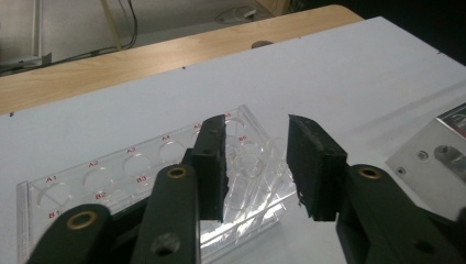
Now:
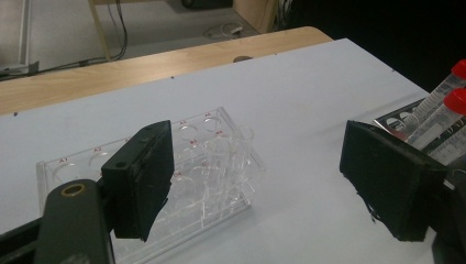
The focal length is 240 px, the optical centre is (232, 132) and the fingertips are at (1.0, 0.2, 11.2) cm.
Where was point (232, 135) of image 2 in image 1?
[258, 141]
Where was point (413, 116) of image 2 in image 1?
out of view
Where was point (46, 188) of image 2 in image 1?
[28, 216]
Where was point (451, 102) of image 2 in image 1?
out of view
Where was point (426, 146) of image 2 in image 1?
out of view
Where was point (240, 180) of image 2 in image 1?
[271, 199]
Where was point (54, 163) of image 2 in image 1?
[41, 182]
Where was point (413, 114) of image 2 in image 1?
out of view
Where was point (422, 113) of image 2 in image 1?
out of view
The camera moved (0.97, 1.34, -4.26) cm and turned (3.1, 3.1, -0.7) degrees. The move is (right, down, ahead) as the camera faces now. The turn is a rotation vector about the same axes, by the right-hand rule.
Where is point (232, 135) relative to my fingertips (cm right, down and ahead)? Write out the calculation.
Same point in image 1: (258, 141)
Lens distortion: small
With the camera's turn undone = (258, 141) rotated by (-3.1, -3.1, 0.7) degrees = (245, 154)
Disparity in y = 154 − 135 = 19 px
Pixels from centre = 154 − 132 = 22 px
Depth = (focal length × move down − pixels from centre × move ahead) ÷ disparity = (240 × 1.34 − 22 × (-4.26)) ÷ 19 = (321.6 − (-93.72)) ÷ 19 = 415.32 ÷ 19 = 21.9 cm
Right of the camera = (x − centre x) × depth ÷ focal length = (232 − 232) × 21.9 ÷ 240 = 0.0 cm
Down from the camera = (y − centre y) × depth ÷ focal length = (135 − 132) × 21.9 ÷ 240 = 0.3 cm
From the fingertips = (right, down, depth) − fingertips = (0.0, 0.3, 21.9) − (1.0, 0.2, 11.2) = (-1.0, 0.1, 10.7) cm
Between the fingers? no
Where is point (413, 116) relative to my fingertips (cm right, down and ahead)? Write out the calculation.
Same point in image 1: out of view, so can't triangulate
Depth by eye ≈ 25.8 cm
Right of the camera ≈ 19.7 cm
Down from the camera ≈ -1.8 cm
From the fingertips = (right, down, depth) − fingertips = (19.7, -1.8, 25.8) − (1.0, 0.2, 11.2) = (18.7, -2.0, 14.6) cm
Between the fingers? no
